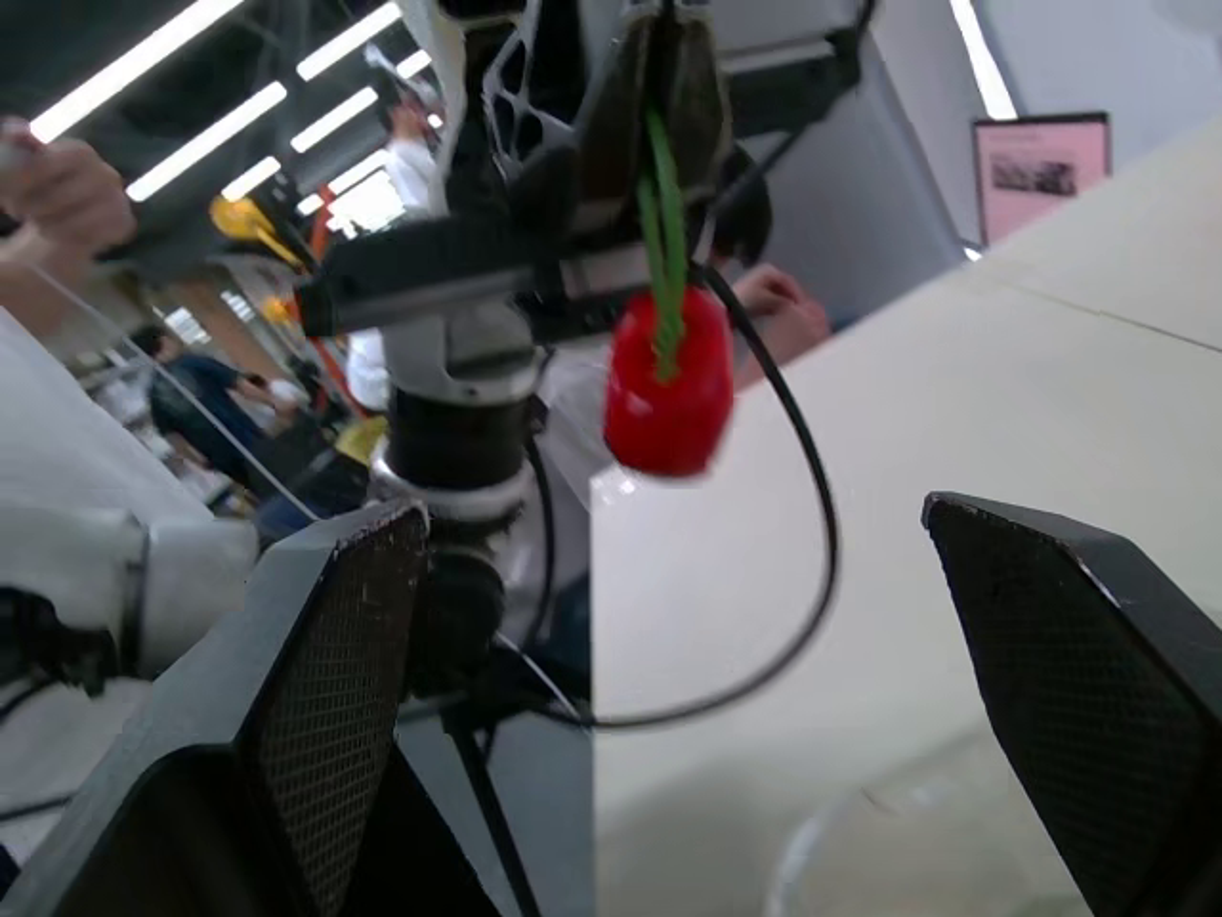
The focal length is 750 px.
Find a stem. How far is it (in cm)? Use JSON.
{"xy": [673, 214], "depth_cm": 9.4}
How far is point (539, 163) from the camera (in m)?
0.096
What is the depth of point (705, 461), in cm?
11.3
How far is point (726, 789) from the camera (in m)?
0.335
